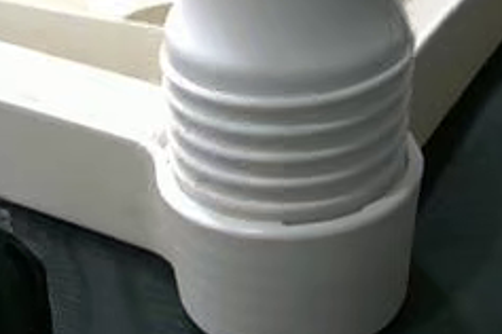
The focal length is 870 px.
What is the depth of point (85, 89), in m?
0.225
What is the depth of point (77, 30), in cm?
26.5
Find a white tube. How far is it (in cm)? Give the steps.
Position in the image: (289, 58)
Endpoints: (178, 4), (397, 4)
Apparent size = 397 - 178 = 219 px
Real size ≈ 4.0 cm
Depth = focal length * real size / apparent size = 870 * 4.0 / 219 = 15.9 cm
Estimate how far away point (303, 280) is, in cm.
16.5
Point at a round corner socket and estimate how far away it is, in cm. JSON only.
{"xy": [276, 290], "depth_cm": 16.7}
